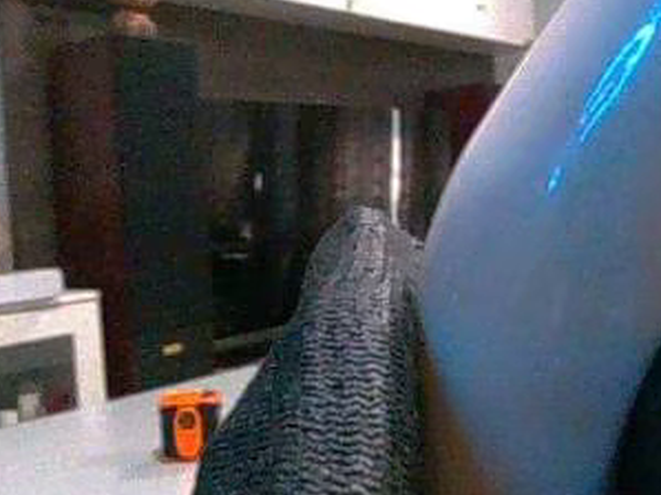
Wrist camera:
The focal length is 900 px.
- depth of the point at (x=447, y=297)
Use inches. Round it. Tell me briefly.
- Measured from the camera, the point at (x=447, y=297) is 3 in away.
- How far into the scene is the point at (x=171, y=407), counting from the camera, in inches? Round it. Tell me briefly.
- The range from the camera to the point at (x=171, y=407) is 43 in.
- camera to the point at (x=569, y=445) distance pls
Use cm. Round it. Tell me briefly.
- Seen from the camera, the point at (x=569, y=445) lies at a depth of 7 cm.
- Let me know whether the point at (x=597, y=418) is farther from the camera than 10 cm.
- no
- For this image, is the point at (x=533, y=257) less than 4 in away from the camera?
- yes
